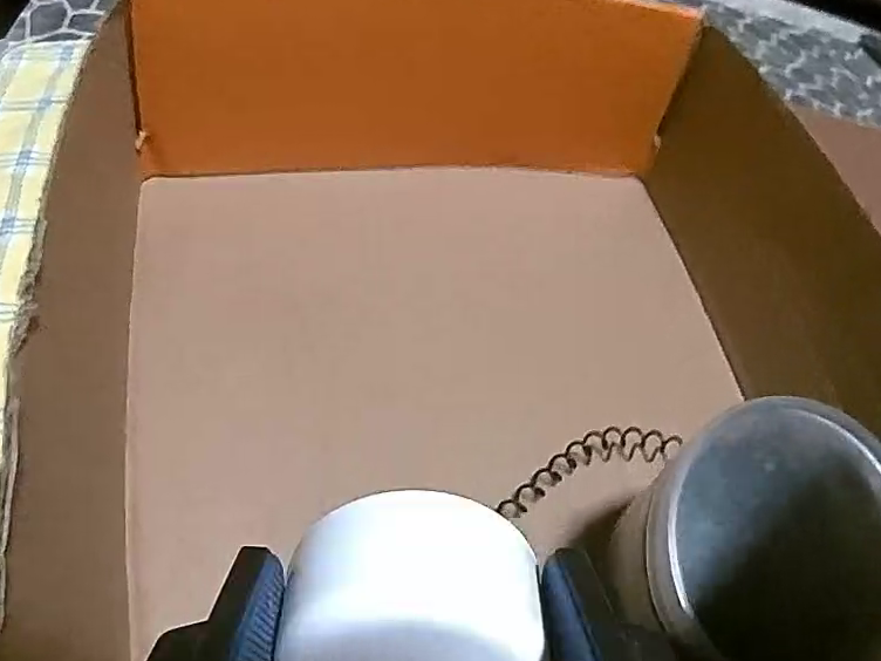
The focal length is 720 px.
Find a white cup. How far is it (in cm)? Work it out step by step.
Position in the image: (412, 636)
Endpoints: (278, 627), (544, 627)
Apparent span = 544 - 278 = 266 px
Actual span: about 4.0 cm
Distance from the camera = focal length * actual span / apparent span = 720 * 4.0 / 266 = 10.8 cm
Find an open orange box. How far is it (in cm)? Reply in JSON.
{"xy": [416, 62], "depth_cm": 25.7}
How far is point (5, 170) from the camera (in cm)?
27.3
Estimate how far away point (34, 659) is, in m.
0.112
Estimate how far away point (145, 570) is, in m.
0.198
